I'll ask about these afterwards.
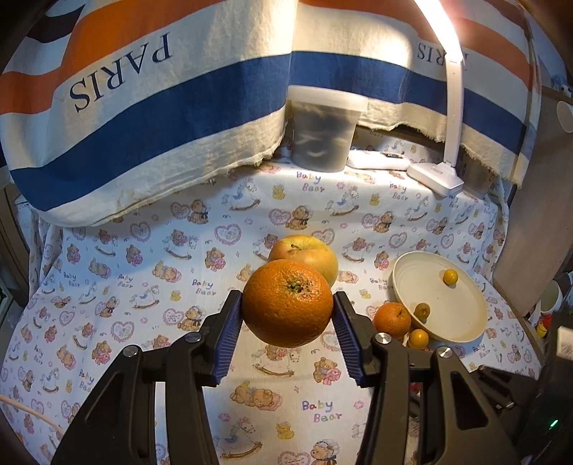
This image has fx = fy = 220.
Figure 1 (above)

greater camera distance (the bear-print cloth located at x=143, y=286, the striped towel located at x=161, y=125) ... the bear-print cloth
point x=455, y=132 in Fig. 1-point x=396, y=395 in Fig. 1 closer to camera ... point x=396, y=395 in Fig. 1
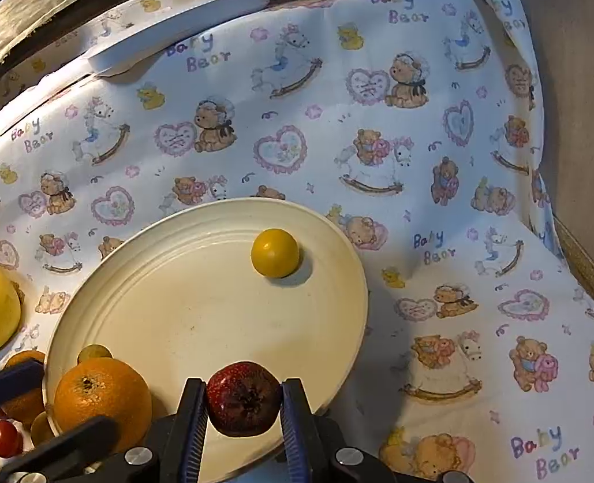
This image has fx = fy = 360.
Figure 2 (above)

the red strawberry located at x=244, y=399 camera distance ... 0.103 metres
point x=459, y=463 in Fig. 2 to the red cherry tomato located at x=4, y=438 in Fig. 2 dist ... 0.260 metres
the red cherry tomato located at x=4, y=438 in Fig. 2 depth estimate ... 0.139 metres
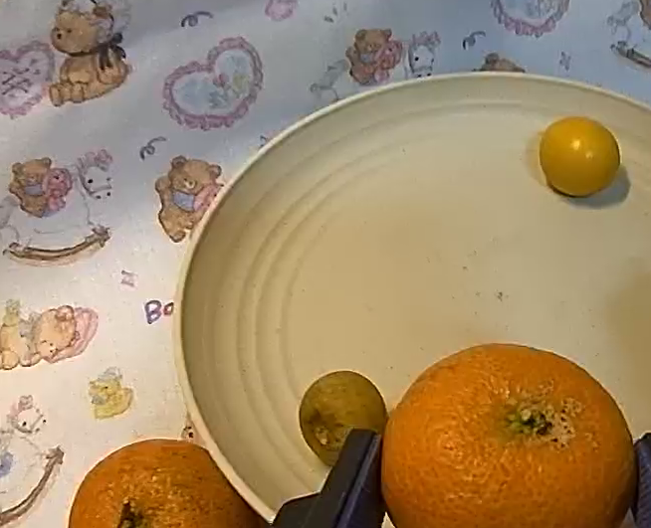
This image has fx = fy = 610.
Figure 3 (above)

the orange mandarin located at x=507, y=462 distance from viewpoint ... 0.094 metres
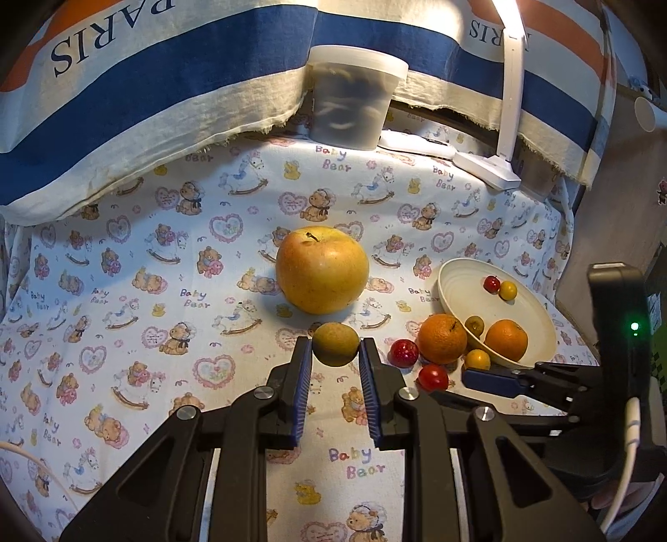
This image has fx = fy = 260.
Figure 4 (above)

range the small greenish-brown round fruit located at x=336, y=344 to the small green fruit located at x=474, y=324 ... 0.195 metres
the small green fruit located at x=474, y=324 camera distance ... 0.242 metres
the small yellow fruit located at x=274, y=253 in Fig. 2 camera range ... 0.202 metres
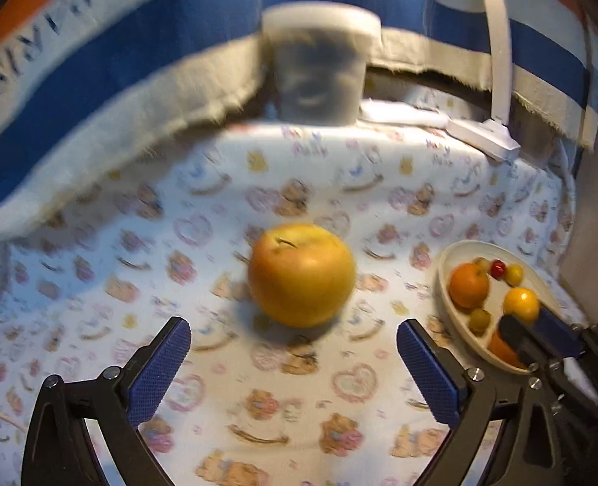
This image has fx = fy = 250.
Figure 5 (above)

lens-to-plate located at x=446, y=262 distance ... 0.249 metres
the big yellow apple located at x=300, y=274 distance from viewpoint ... 0.167 metres
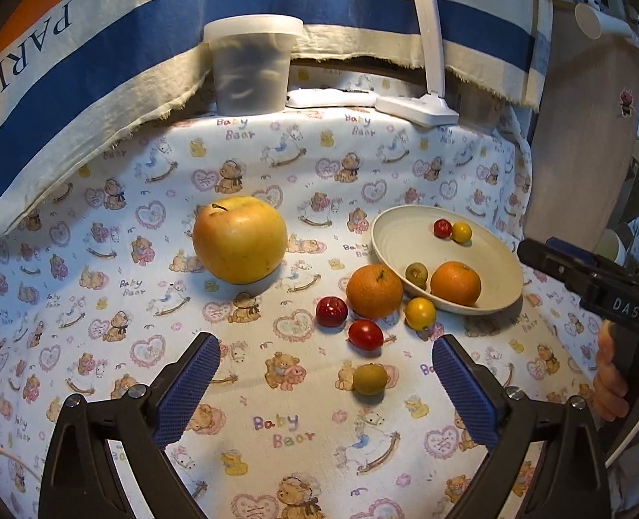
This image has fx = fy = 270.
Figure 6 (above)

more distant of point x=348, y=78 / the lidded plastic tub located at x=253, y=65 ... point x=348, y=78
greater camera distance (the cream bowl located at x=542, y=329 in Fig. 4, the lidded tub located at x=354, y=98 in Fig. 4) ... the cream bowl
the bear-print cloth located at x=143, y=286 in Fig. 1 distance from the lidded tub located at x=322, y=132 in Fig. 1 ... 0.318 metres
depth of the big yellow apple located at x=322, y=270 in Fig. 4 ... 0.208 metres
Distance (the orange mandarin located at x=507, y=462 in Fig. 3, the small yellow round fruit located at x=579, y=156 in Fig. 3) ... 0.138 metres
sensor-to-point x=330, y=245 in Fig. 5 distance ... 0.189 metres
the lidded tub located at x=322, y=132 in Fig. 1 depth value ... 0.240 metres
